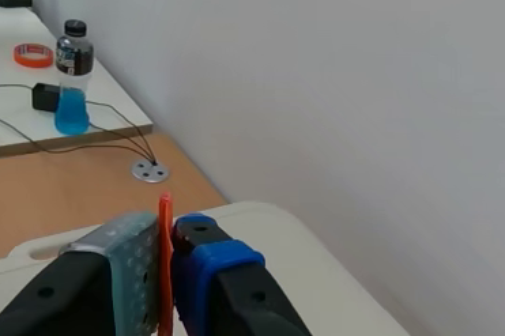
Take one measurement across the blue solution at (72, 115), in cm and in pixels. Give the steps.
Real span ≈ 8.9 cm
Endpoints: (72, 89), (72, 133)
Span in pixels = 133 - 89 = 44 px
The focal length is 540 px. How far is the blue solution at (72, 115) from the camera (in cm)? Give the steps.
Depth = focal length * real span / span in pixels = 540 * 8.9 / 44 = 109.2 cm
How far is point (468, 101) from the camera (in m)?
0.601
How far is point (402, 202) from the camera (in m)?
0.709
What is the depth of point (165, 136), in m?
1.153
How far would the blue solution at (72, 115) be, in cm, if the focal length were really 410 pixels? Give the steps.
Depth = focal length * real span / span in pixels = 410 * 8.9 / 44 = 82.9 cm
